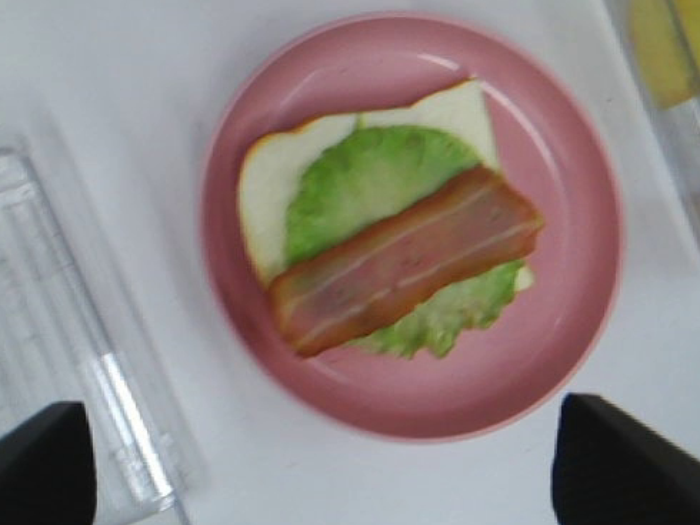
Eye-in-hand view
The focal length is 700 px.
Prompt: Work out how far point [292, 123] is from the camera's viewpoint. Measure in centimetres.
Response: 34.9

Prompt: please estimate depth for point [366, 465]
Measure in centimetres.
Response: 36.1

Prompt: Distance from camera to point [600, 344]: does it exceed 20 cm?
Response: Yes

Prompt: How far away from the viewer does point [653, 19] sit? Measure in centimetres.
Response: 35.7

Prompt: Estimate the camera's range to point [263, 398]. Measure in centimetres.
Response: 35.3

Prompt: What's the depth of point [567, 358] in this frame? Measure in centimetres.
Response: 35.2

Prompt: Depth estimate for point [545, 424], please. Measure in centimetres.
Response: 37.8

